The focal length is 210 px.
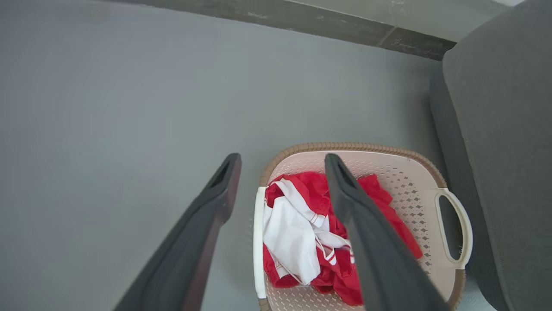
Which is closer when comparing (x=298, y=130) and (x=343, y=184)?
(x=343, y=184)

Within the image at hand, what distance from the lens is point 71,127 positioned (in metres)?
0.336

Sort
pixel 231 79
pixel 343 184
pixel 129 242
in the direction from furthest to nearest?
pixel 231 79 > pixel 129 242 > pixel 343 184

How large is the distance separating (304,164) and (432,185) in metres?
0.196

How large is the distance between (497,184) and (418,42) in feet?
1.322

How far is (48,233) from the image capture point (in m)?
0.290

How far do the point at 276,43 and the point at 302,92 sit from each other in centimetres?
13.3

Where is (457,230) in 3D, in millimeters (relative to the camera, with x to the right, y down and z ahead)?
(390, 174, 434)

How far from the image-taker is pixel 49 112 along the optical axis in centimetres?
33.3

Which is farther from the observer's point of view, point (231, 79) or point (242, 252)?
point (231, 79)

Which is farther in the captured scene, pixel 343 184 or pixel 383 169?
pixel 383 169

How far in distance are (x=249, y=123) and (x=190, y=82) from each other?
14.0 centimetres

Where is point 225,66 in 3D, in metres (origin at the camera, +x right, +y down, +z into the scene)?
(-0.103, -0.169, 0.435)

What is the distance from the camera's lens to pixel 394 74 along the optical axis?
547mm

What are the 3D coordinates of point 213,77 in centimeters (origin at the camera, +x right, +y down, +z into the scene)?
(-12.4, -14.2, 42.1)

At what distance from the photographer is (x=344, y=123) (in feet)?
1.518

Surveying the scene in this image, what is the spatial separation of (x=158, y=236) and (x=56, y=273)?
0.474 ft

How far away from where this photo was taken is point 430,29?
1.741 feet

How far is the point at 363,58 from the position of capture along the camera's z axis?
536 mm

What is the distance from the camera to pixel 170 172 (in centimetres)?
35.4

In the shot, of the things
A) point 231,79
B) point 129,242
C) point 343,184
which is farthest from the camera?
point 231,79

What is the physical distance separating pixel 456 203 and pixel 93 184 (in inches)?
21.26

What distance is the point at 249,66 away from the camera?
44.8 centimetres
